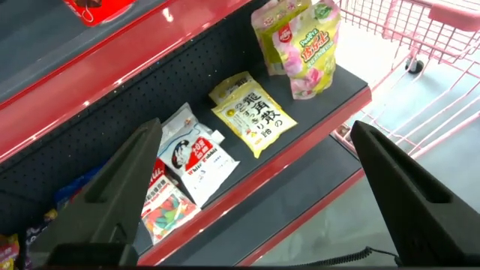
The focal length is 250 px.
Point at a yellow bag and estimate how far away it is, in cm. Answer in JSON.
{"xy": [255, 112], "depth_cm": 62.4}
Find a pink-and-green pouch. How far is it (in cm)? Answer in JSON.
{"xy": [311, 45], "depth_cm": 54.4}
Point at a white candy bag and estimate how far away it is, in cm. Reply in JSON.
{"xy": [196, 159], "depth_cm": 58.8}
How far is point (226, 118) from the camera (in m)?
0.637
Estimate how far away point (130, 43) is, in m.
0.233
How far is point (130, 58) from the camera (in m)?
0.236
